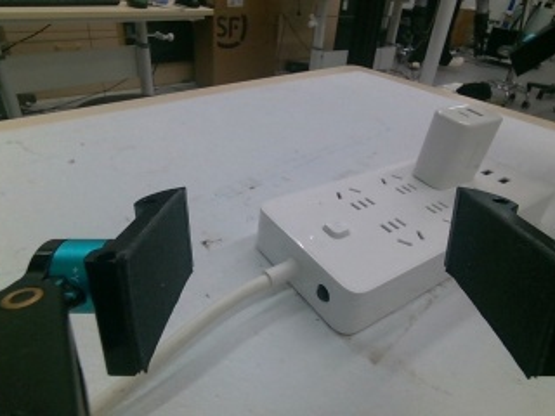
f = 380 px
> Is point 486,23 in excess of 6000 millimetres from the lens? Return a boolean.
False
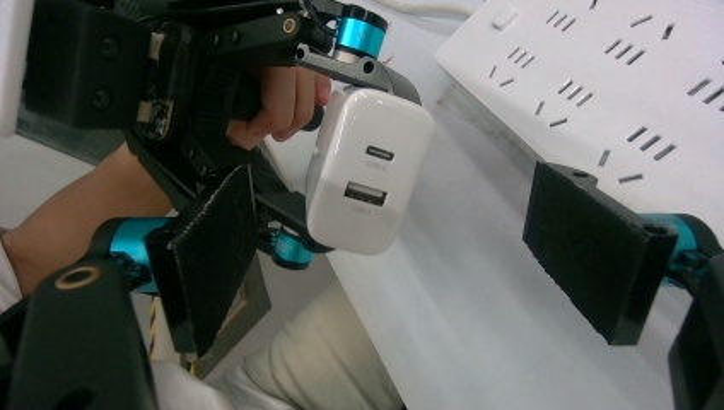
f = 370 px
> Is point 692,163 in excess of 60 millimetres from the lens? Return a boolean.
True
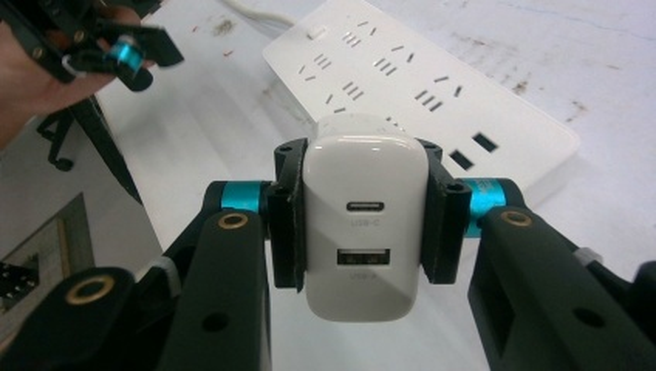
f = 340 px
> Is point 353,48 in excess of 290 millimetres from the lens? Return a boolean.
False
